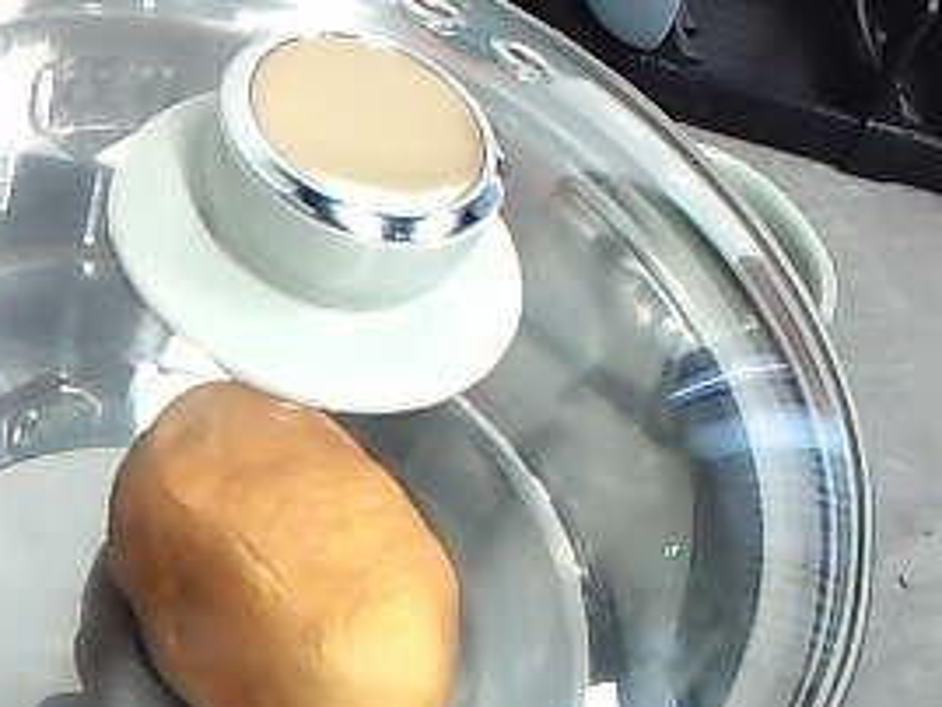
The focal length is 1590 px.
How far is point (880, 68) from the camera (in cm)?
63.8
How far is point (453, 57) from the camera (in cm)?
34.7
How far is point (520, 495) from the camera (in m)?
0.414
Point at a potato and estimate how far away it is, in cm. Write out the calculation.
Position in the image: (285, 575)
Edge pixels: (167, 677), (406, 493)
Size in the image = sqrt((406 - 167)**2 + (677 - 493)**2) = 302 px
Real size ~ 6.3 cm
Distance from the camera = focal length * real size / size in the image = 1590 * 6.3 / 302 = 33.2 cm
